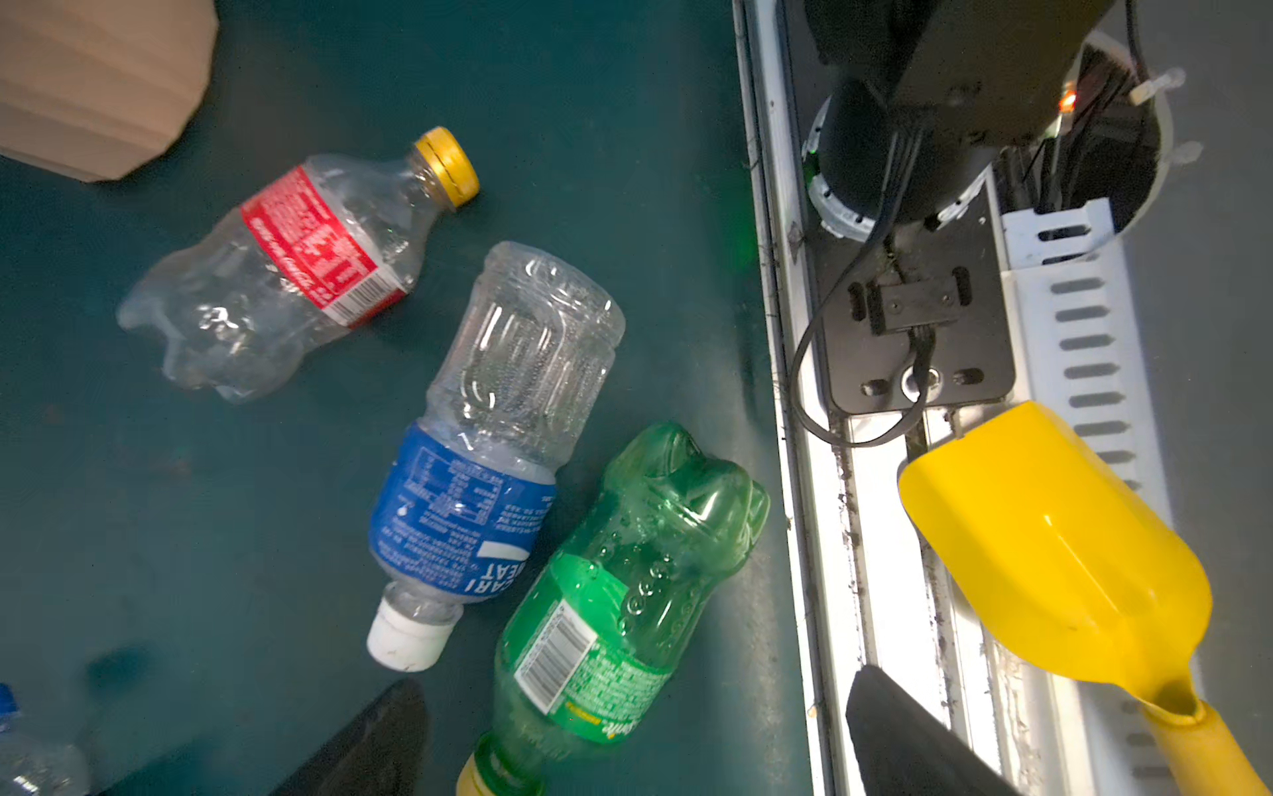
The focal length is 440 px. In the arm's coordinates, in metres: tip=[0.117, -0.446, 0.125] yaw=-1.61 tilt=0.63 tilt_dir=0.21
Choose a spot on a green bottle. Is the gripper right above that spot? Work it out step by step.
Green bottle: pixel (621, 586)
Going straight down, the gripper lands at: (657, 615)
Error right in the picture ≈ -0.011 m
Error up in the picture ≈ 0.009 m
Picture right, in the arm's axes = (cos(yaw), sin(yaw)) = (cos(-1.61), sin(-1.61)) = (-0.039, -0.999)
Picture up, in the arm's axes = (-sin(yaw), cos(yaw)) = (0.999, -0.039)
Move = error right · picture right + error up · picture up = -0.011 · (-0.039, -0.999) + 0.009 · (0.999, -0.039) = (0.009, 0.011) m
New position = tip + move = (0.117, -0.446) + (0.009, 0.011) = (0.126, -0.435) m
Distance to move = √(0.009² + 0.011²) = 0.014 m
Lined up (within 0.02 m)? 0.014 < 0.02, so yes
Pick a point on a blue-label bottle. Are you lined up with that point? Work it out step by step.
Blue-label bottle: pixel (476, 482)
Going straight down, the gripper lands at: (657, 615)
Error right in the picture ≈ -0.065 m
Error up in the picture ≈ 0.040 m
Picture right, in the arm's axes = (cos(yaw), sin(yaw)) = (cos(-1.61), sin(-1.61)) = (-0.039, -0.999)
Picture up, in the arm's axes = (-sin(yaw), cos(yaw)) = (0.999, -0.039)
Move = error right · picture right + error up · picture up = -0.065 · (-0.039, -0.999) + 0.040 · (0.999, -0.039) = (0.042, 0.063) m
New position = tip + move = (0.117, -0.446) + (0.042, 0.063) = (0.159, -0.383) m
Distance to move = √(0.042² + 0.063²) = 0.076 m
Lined up (within 0.02 m)? 0.076 ≥ 0.02, so no
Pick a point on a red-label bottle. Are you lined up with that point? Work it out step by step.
Red-label bottle: pixel (304, 269)
Going straight down, the gripper lands at: (657, 615)
Error right in the picture ≈ -0.149 m
Error up in the picture ≈ 0.126 m
Picture right, in the arm's axes = (cos(yaw), sin(yaw)) = (cos(-1.61), sin(-1.61)) = (-0.039, -0.999)
Picture up, in the arm's axes = (-sin(yaw), cos(yaw)) = (0.999, -0.039)
Move = error right · picture right + error up · picture up = -0.149 · (-0.039, -0.999) + 0.126 · (0.999, -0.039) = (0.132, 0.144) m
New position = tip + move = (0.117, -0.446) + (0.132, 0.144) = (0.249, -0.302) m
Distance to move = √(0.132² + 0.144²) = 0.195 m
Lined up (within 0.02 m)? 0.195 ≥ 0.02, so no
